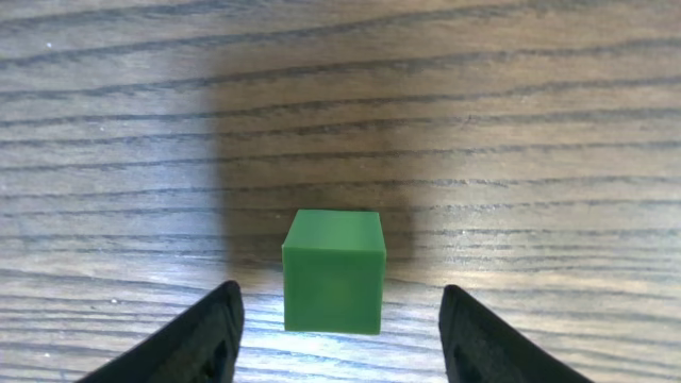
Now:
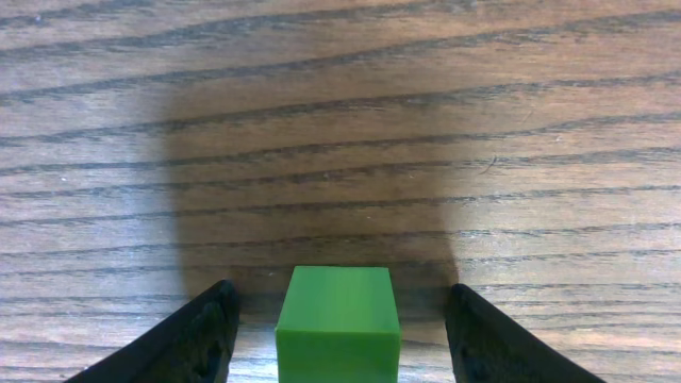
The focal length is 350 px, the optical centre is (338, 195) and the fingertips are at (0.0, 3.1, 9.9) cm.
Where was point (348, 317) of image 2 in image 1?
[343, 240]
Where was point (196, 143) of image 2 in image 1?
[217, 98]
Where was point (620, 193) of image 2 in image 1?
[576, 149]
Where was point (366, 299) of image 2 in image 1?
[358, 230]
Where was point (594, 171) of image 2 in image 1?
[553, 130]
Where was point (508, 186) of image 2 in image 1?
[481, 141]
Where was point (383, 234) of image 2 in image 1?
[374, 182]
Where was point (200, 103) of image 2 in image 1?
[221, 64]
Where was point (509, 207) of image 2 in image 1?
[481, 160]
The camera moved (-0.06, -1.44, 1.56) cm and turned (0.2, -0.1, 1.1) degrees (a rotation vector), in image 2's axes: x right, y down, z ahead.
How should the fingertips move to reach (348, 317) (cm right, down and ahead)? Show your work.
In image 1: (343, 240)
Lens distortion: small
Without the rotation = (343, 240) rotated by (-0.2, 0.1, -1.1) degrees = (344, 241)
Disparity in y = 241 - 317 = -76 px
Pixels from centre = 241 - 195 = 46 px
Depth = (focal length × move down - pixels from centre × move ahead) / disparity = (350 × (-1.44) - 46 × 1.56) / (-76) = (-504 - 71.76) / (-76) = -575.76 / (-76) = 7.6 cm
Right of the camera = (x - centre x) × depth / focal length = (348 - 338) × 7.6 / 350 = 0.2 cm
Down from the camera = (y - centre y) × depth / focal length = (317 - 195) × 7.6 / 350 = 2.6 cm
Offset = (right, down, depth) - fingertips = (0.2, 2.6, 7.6) - (0.0, 3.1, 9.9) = (0.2, -0.5, -2.3) cm
Between the fingers? maybe
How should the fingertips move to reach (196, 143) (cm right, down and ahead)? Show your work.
In image 1: (217, 98)
Lens distortion: small
Without the rotation = (217, 98) rotated by (-0.2, 0.1, -1.1) degrees = (216, 102)
Disparity in y = 102 - 143 = -41 px
Pixels from centre = 102 - 195 = -93 px
Depth = (focal length × move down - pixels from centre × move ahead) / disparity = (350 × (-1.44) - (-93) × 1.56) / (-41) = (-504 - (-145.08)) / (-41) = -358.92 / (-41) = 8.8 cm
Right of the camera = (x - centre x) × depth / focal length = (196 - 338) × 8.8 / 350 = -3.6 cm
Down from the camera = (y - centre y) × depth / focal length = (143 - 195) × 8.8 / 350 = -1.3 cm
Offset = (right, down, depth) - fingertips = (-3.6, -1.3, 8.8) - (0.0, 3.1, 9.9) = (-3.6, -4.4, -1.1) cm
Between the fingers? no
